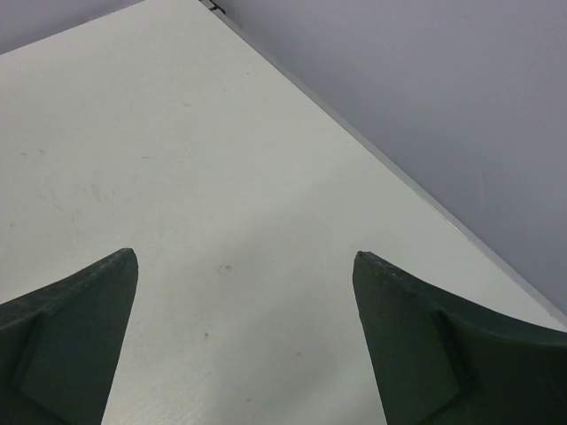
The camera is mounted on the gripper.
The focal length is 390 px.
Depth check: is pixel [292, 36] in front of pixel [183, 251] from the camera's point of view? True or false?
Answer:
False.
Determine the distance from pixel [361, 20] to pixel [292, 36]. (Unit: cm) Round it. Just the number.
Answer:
11
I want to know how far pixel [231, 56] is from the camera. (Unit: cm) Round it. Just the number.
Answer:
45
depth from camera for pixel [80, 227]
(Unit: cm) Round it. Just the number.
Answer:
32
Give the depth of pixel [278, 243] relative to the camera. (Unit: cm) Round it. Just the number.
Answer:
32
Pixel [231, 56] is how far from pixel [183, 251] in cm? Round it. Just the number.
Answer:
25
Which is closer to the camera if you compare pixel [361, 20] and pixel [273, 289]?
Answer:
pixel [273, 289]
